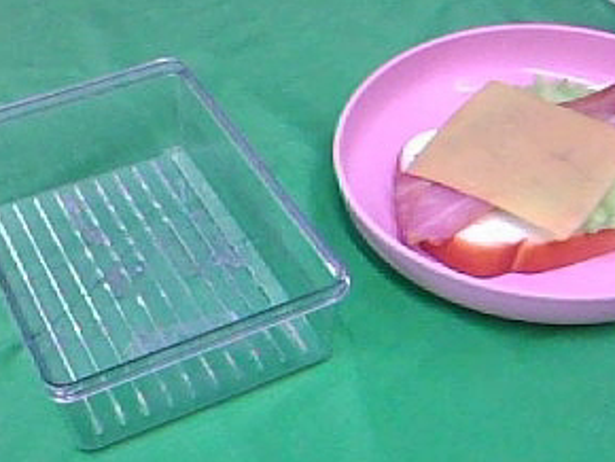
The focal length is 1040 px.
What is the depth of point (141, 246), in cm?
52.1
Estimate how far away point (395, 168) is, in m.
0.544
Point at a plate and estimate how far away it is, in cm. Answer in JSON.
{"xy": [414, 92], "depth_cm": 56.9}
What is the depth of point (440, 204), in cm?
49.1
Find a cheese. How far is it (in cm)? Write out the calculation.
Location: (516, 151)
Edges: (446, 121), (606, 190)
Size in the image = √((606 − 446)² + (190 − 121)²) = 174 px
Physical size ≈ 8.6 cm
Depth = focal length × physical size ÷ size in the image = 1040 × 8.6 ÷ 174 = 51.4 cm
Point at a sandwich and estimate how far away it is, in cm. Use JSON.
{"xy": [554, 172], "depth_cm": 50.1}
